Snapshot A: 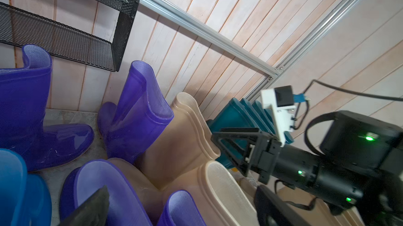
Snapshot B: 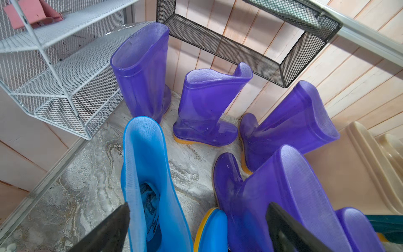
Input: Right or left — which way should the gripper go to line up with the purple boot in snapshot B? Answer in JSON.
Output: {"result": "right"}
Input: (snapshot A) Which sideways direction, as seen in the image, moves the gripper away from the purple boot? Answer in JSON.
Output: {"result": "right"}
